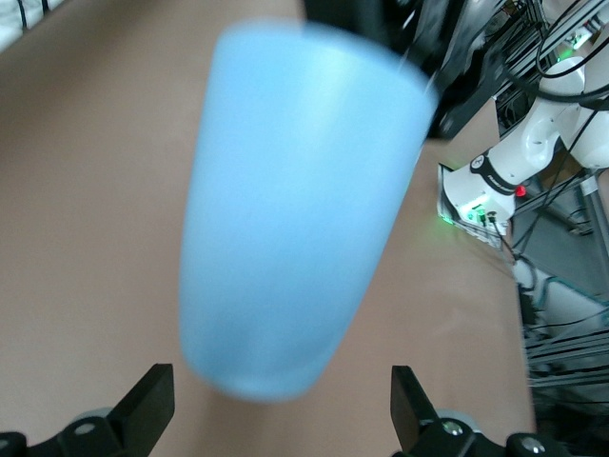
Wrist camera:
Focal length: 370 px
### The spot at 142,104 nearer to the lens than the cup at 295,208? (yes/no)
No.

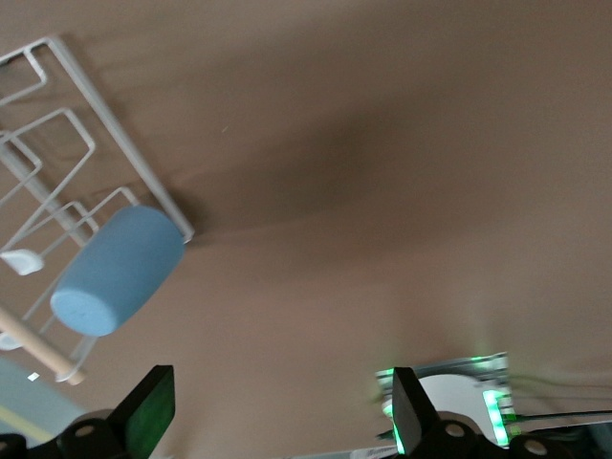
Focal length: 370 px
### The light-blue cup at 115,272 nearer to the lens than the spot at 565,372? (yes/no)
Yes.

